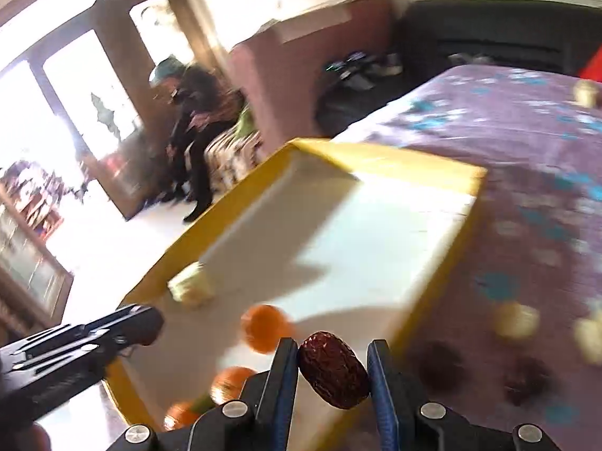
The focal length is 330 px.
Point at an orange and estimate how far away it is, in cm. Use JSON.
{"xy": [264, 324], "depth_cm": 21.0}
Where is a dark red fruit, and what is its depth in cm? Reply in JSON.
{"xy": [329, 365], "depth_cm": 10.6}
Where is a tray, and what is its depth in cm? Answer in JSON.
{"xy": [344, 236], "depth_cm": 28.4}
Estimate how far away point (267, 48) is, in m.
1.027
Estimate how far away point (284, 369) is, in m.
0.098
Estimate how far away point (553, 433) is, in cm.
13.1
